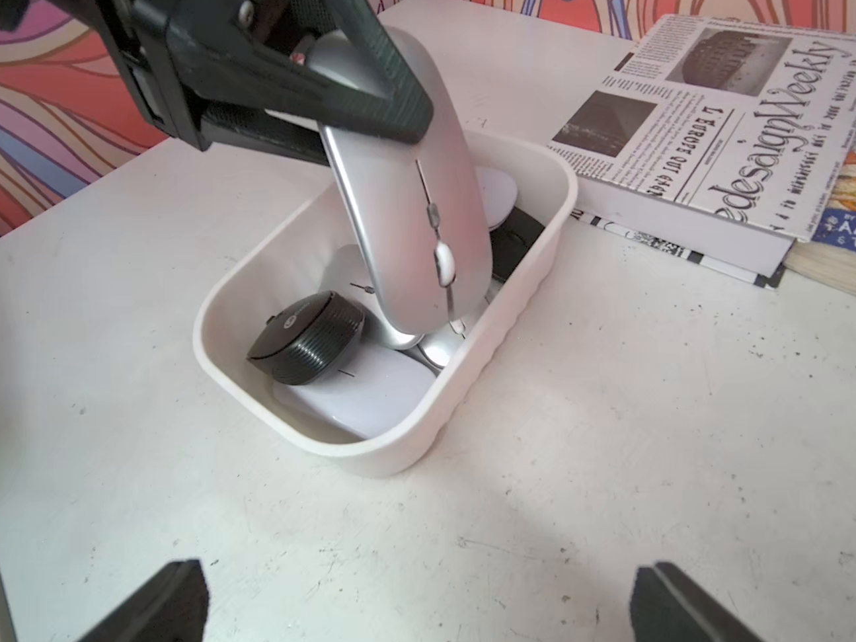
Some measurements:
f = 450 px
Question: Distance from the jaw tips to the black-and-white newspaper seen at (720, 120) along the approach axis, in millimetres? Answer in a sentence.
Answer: Projected onto the approach axis, the distance from the fingertips to the black-and-white newspaper seen at (720, 120) comes to 313 millimetres.

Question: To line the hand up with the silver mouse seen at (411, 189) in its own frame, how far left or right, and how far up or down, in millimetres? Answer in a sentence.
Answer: The sideways and vertical offset from the gripper's axis to the silver mouse seen at (411, 189) is 8 millimetres left and 58 millimetres up.

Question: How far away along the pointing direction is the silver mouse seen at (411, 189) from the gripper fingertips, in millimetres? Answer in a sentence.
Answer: The approach-axis offset between the TCP and the silver mouse seen at (411, 189) is 117 millimetres.

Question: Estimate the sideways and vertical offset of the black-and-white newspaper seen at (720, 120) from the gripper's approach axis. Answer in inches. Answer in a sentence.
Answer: In the tool frame, pointing the fingers straight at the black-and-white newspaper seen at (720, 120) calls for a shift of 8.7 inches right and 2.9 inches up.

